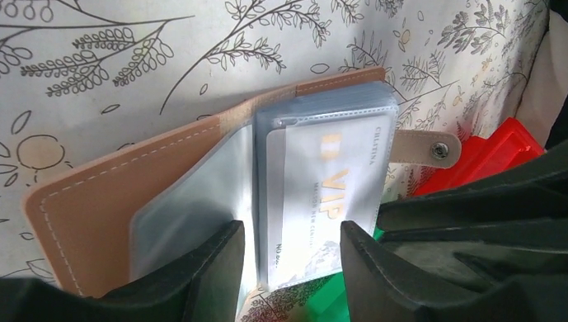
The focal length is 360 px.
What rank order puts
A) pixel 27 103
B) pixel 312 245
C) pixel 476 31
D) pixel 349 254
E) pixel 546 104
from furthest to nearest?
pixel 546 104
pixel 476 31
pixel 312 245
pixel 349 254
pixel 27 103

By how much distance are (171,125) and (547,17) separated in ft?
1.240

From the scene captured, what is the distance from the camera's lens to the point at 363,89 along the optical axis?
0.503 feet

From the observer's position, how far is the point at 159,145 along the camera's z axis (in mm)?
104

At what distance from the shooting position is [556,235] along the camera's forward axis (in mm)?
129

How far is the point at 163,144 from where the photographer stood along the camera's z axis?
10.5cm

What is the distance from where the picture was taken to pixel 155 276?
0.282 ft

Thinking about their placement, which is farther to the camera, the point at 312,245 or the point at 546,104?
the point at 546,104

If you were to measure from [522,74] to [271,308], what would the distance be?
0.338 m

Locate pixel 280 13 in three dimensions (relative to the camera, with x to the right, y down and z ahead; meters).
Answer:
(-0.001, -0.052, 0.129)

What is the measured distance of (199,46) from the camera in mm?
114

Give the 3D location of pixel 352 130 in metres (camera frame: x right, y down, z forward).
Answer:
(0.027, -0.012, 0.141)

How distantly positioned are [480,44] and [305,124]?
19.5 cm

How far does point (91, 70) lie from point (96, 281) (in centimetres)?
5.8

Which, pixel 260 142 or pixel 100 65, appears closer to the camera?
pixel 100 65

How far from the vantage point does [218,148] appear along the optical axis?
4.88 inches

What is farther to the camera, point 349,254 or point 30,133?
point 349,254

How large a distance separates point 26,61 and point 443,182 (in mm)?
270

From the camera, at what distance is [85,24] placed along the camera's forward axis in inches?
3.62

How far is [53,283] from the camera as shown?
0.114 meters

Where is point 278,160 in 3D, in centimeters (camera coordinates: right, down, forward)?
(-0.2, 0.0, 13.6)

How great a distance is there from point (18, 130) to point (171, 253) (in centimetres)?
5.4

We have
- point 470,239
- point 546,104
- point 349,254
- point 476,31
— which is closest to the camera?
point 349,254
